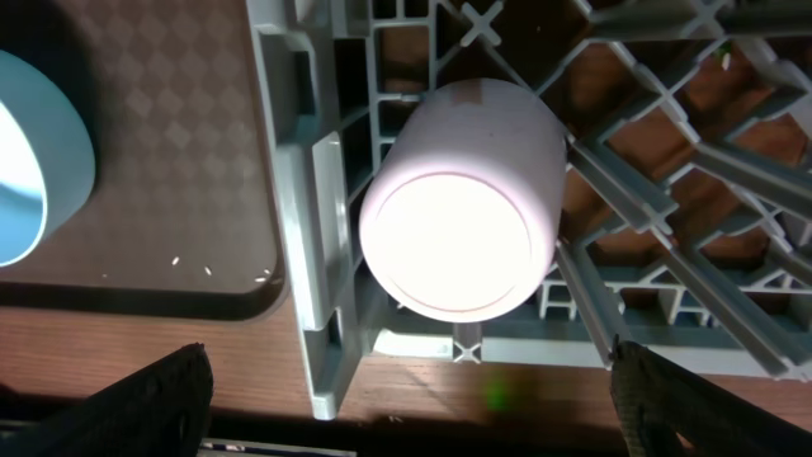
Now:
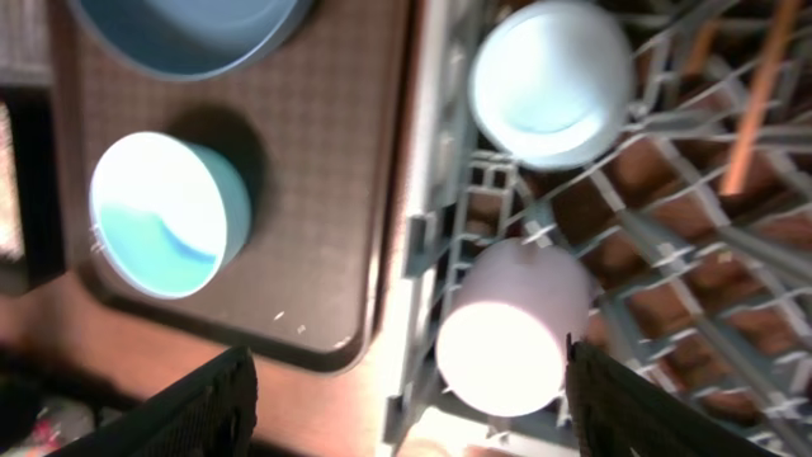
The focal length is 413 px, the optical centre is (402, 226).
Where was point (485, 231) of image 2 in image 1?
[412, 90]
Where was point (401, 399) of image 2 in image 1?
[332, 329]
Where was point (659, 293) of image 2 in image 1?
[646, 127]
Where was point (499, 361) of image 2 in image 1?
[452, 246]
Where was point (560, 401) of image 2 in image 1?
[540, 292]
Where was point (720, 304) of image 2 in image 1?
[721, 127]
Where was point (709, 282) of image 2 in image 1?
[704, 102]
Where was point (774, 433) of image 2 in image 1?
[784, 269]
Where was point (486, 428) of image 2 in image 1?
[451, 343]
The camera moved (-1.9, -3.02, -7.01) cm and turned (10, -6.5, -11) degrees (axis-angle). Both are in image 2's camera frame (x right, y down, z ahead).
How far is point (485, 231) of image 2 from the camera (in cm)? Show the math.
Same point in image 1: (412, 90)
Lens distortion: small
Corrected for the turn = (412, 90) rotated by (-10, 6.5, 11) degrees = (476, 173)
Disparity in y = 173 - 231 = -58 px
Pixels from centre = 173 - 226 = -53 px
Depth = (focal length * move down - pixels from centre * move ahead) / disparity = (413 * (-3.02) - (-53) * (-7.01)) / (-58) = (-1247.26 - 371.53) / (-58) = -1618.79 / (-58) = 27.9 cm
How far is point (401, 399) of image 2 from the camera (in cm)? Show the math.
Same point in image 1: (332, 329)
Lens distortion: small
Corrected for the turn = (332, 329) rotated by (-10, 6.5, 11) degrees = (351, 395)
Disparity in x = 351 - 401 = -50 px
Pixels from centre = 351 - 402 = -51 px
Depth = (focal length * move right - pixels from centre * move ahead) / disparity = (413 * (-1.9) - (-51) * (-7.01)) / (-50) = (-784.7 - 357.51) / (-50) = -1142.21 / (-50) = 22.8 cm
